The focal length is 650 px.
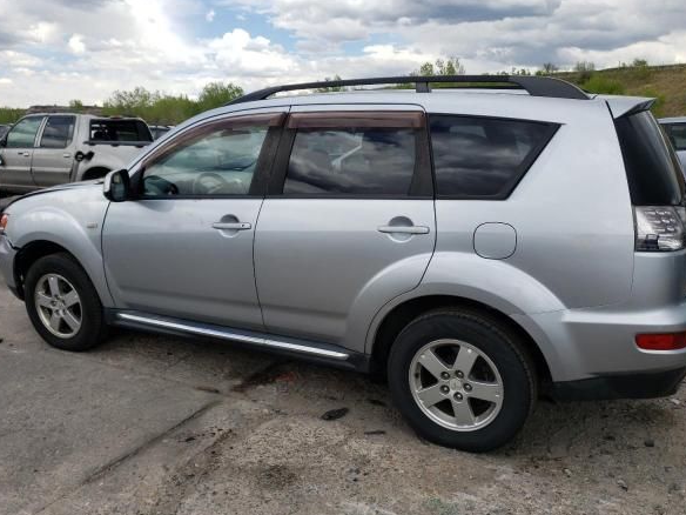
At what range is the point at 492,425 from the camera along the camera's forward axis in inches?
120

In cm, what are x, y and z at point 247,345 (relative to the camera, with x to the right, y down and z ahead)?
(-56, 51, 377)

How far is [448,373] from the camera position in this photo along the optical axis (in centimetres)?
311

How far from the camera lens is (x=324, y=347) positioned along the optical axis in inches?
138

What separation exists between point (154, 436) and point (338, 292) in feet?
4.03

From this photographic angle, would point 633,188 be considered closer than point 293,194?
Yes

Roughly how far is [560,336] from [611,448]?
33.2 inches

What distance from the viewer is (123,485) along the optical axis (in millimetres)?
2941

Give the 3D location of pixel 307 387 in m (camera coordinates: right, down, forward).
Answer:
(-0.22, 0.81, 4.02)

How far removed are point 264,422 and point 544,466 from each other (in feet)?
4.80

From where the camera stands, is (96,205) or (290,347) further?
(96,205)

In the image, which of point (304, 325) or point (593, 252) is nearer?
point (593, 252)

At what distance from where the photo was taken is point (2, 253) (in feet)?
15.5

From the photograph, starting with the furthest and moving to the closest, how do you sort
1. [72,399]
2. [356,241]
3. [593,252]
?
[72,399] > [356,241] > [593,252]

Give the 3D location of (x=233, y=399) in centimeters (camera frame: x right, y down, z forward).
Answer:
(-65, 84, 385)

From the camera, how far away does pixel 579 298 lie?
110 inches

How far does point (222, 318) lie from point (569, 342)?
1970 millimetres

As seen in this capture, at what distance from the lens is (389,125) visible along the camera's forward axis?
3297mm

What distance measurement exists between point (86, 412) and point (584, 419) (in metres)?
2.79

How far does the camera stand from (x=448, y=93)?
3339mm

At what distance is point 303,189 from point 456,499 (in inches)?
67.6

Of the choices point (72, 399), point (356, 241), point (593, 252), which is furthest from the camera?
point (72, 399)

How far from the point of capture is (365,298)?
3.24 m
